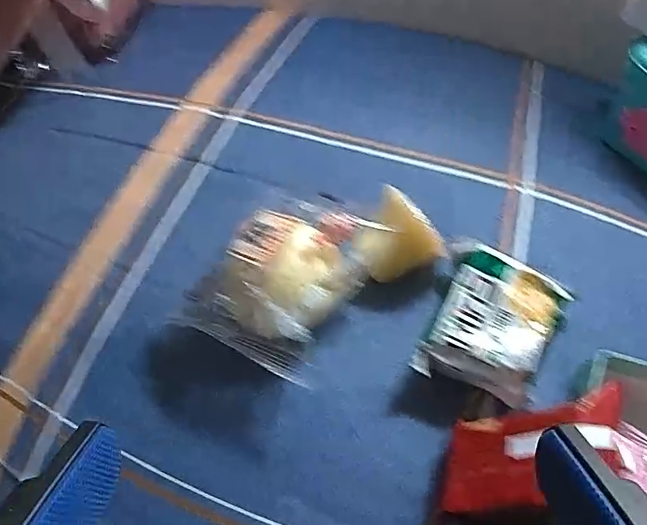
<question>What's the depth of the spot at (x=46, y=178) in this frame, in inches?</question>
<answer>12.2in</answer>
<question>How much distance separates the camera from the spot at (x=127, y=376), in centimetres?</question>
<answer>23.2cm</answer>
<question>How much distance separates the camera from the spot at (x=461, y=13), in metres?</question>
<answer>0.364m</answer>
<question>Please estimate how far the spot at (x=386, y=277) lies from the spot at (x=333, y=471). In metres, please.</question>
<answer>0.102m</answer>
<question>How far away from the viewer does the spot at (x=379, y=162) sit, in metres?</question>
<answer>0.304m</answer>
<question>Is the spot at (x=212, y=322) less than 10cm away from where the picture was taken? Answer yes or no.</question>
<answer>no</answer>
